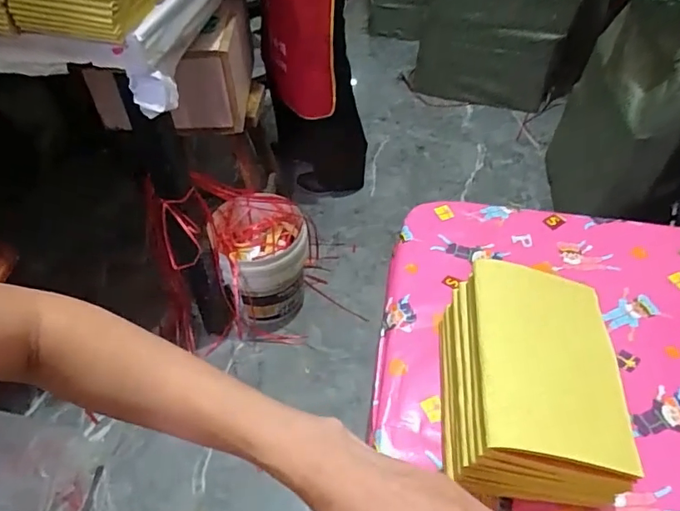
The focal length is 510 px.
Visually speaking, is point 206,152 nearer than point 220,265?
No

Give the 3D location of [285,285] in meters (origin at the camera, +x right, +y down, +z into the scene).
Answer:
(-0.138, 0.076, 1.293)

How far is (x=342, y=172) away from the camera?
68.77 inches

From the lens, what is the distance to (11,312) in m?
0.301

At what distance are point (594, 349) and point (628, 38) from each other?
1226 mm

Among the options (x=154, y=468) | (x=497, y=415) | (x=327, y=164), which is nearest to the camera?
(x=497, y=415)

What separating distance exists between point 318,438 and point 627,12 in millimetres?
1467

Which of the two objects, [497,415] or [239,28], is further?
[239,28]

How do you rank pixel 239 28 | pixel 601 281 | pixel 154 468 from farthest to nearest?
pixel 239 28 > pixel 154 468 > pixel 601 281

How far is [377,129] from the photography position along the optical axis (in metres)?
1.961

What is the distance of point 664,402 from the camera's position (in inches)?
17.66

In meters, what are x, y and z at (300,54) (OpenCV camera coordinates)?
(-0.110, -0.564, 1.430)

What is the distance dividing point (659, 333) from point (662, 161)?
0.895 meters

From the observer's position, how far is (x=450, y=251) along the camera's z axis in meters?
0.563

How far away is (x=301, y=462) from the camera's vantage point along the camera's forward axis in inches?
11.84

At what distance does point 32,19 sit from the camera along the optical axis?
2.419 feet

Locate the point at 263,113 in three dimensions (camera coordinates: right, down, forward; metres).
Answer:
(-0.269, -0.497, 1.782)

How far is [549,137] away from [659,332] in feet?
5.117

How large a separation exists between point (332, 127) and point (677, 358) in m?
1.331

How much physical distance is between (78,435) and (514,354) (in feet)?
3.352

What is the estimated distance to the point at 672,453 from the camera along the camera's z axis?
0.421 meters

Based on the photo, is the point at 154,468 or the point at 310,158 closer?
the point at 154,468

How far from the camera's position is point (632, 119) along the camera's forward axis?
1.236m
